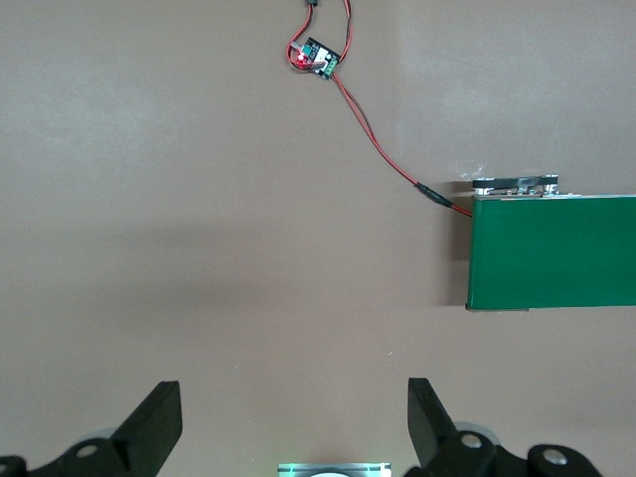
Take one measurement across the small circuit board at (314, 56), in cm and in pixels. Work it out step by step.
True span: about 4.9 cm
Edge pixels: (302, 49), (334, 68)
Span in the image = sqrt((334 - 302)^2 + (68 - 49)^2) = 37 px
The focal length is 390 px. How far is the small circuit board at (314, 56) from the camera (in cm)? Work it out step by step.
Depth = focal length * true span / span in the image = 390 * 4.9 / 37 = 51.6 cm
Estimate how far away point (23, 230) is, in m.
0.574
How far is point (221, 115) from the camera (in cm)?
53.3
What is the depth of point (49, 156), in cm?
54.9
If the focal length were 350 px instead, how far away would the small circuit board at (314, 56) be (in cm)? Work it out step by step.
Depth = focal length * true span / span in the image = 350 * 4.9 / 37 = 46.4 cm
